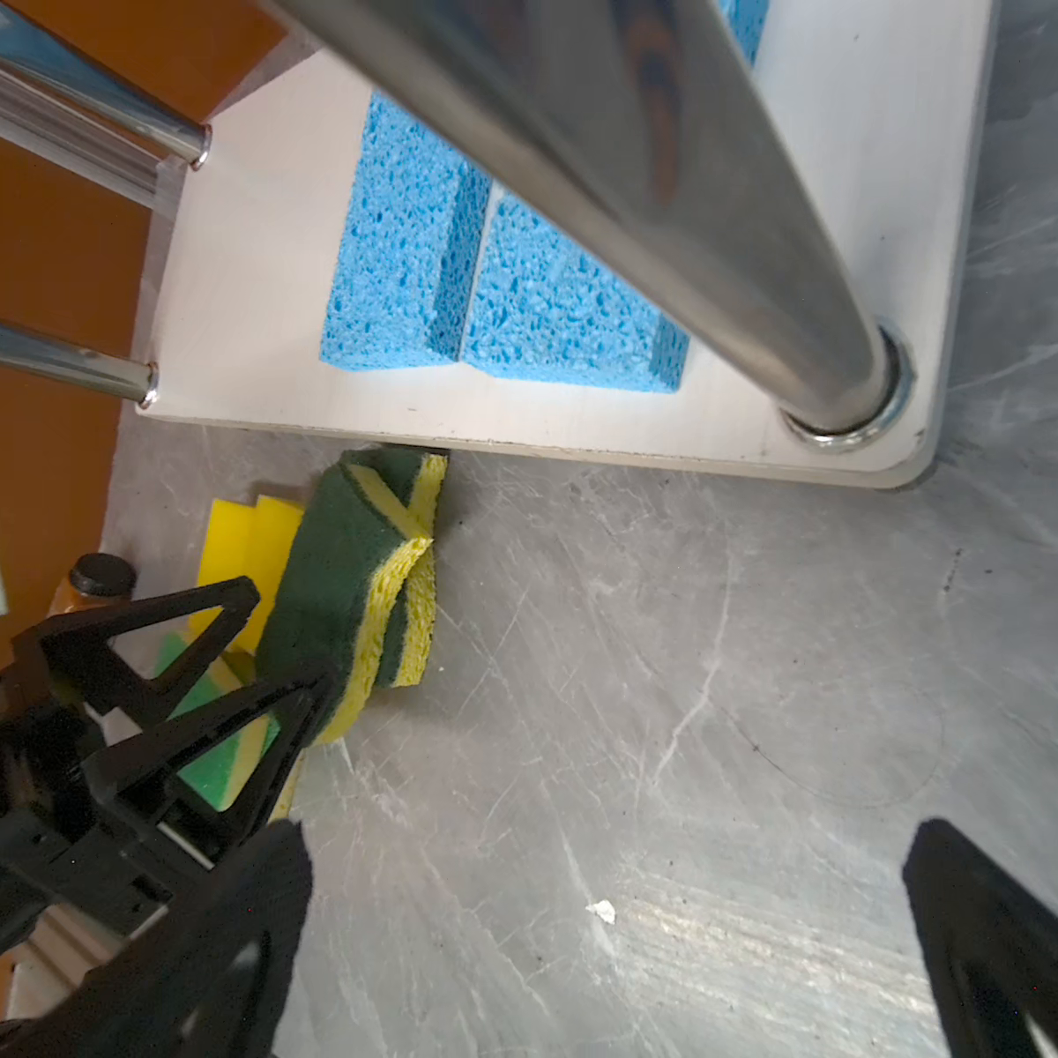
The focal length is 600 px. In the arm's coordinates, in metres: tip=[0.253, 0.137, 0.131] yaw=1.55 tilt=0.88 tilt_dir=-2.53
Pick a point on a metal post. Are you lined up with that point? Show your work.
Metal post: at (596, 100)
Where the gripper would land if it went straight down: (824, 745)
Offset right in the image ≈ 0.030 m (as if seen from straight overhead; perspective puts the point's pixel left of the landing spot)
Offset up in the image ≈ 0.078 m
Image right, in the arm's axes = (cos(yaw), sin(yaw)) = (cos(1.55), sin(1.55)) = (0.021, 1.000)
Image up, in the arm's axes = (-sin(yaw), cos(yaw)) = (-1.000, 0.021)
Move = offset right × image right + offset up × image up = 0.030 × (0.021, 1.000) + 0.078 × (-1.000, 0.021) = (-0.077, 0.032) m
New position = tip + move = (0.253, 0.137) + (-0.077, 0.032) = (0.176, 0.169) m
Length of the move = √((-0.077)² + 0.032²) = 0.083 m
Lined up (within 0.02 m)? 0.083 ≥ 0.02, so no
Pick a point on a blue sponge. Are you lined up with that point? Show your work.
Blue sponge: at (561, 324)
Where the gripper would land if it went straight down: (824, 745)
Offset right in the image ≈ -0.043 m
Offset up in the image ≈ 0.114 m
Image right, in the arm's axes = (cos(yaw), sin(yaw)) = (cos(1.55), sin(1.55)) = (0.021, 1.000)
Image up, in the arm's axes = (-sin(yaw), cos(yaw)) = (-1.000, 0.021)
Move = offset right × image right + offset up × image up = -0.043 × (0.021, 1.000) + 0.114 × (-1.000, 0.021) = (-0.115, -0.041) m
New position = tip + move = (0.253, 0.137) + (-0.115, -0.041) = (0.138, 0.096) m
Length of the move = √((-0.115)² + (-0.041)²) = 0.122 m
Lined up (within 0.02 m)? 0.122 ≥ 0.02, so no
